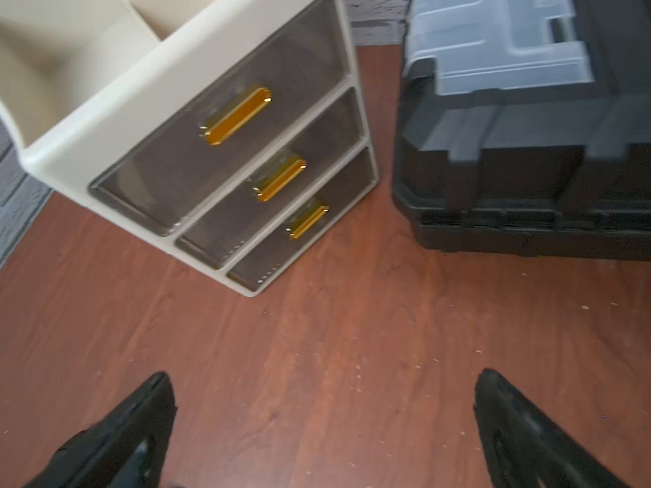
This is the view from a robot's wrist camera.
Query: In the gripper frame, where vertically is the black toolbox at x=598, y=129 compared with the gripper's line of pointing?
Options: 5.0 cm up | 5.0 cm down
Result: 5.0 cm up
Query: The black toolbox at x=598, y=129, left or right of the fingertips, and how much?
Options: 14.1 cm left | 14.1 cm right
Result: 14.1 cm right
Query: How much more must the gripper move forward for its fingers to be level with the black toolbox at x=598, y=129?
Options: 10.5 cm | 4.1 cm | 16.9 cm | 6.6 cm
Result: 10.5 cm
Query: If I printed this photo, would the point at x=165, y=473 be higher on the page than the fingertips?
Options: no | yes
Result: no
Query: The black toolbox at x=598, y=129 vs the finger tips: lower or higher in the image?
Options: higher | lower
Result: higher
